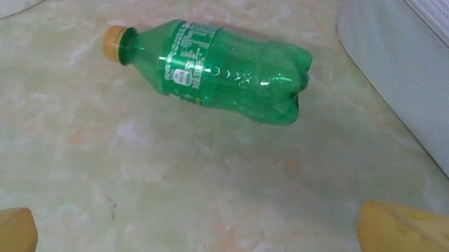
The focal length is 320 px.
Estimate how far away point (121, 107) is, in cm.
27.9
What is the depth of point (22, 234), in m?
0.088
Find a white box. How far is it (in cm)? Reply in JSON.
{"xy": [397, 16], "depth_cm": 21.1}
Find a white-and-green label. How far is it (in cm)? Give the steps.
Location: (192, 39)
Edge pixels: (178, 96), (196, 24)
Size in the image = √((196 − 178)² + (96 − 24)²) = 74 px
Physical size ≈ 5.5 cm
Distance = focal length × physical size ÷ size in the image = 320 × 5.5 ÷ 74 = 23.8 cm
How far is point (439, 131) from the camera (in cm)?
21.4
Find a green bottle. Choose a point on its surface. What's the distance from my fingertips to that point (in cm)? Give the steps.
Where the fingertips would meet: pixel (195, 220), depth ≈ 9.3 cm
Green bottle: pixel (212, 66), depth ≈ 21.9 cm
Forward = object depth − fingertip depth = 21.9 − 9.3 = 12.6 cm
Right of the fingertips ≈ 1.4 cm
Down from the fingertips ≈ -5.5 cm
Straight-line distance = √(forward² + right² + down²) = √(12.6² + 1.4² + (-5.5)²) = 13.8 cm
